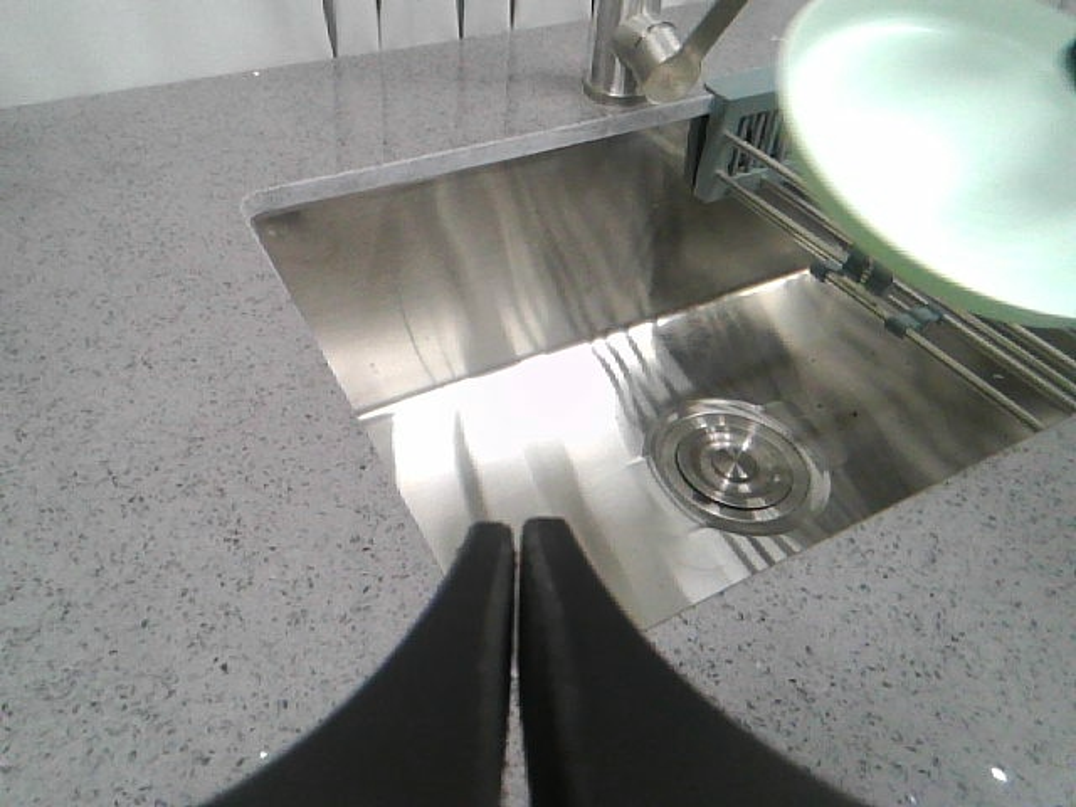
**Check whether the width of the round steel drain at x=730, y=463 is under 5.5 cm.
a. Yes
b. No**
b

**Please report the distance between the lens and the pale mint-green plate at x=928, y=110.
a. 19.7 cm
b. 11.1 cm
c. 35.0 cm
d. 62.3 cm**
c

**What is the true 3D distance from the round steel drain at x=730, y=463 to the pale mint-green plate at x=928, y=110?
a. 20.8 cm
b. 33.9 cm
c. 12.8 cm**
b

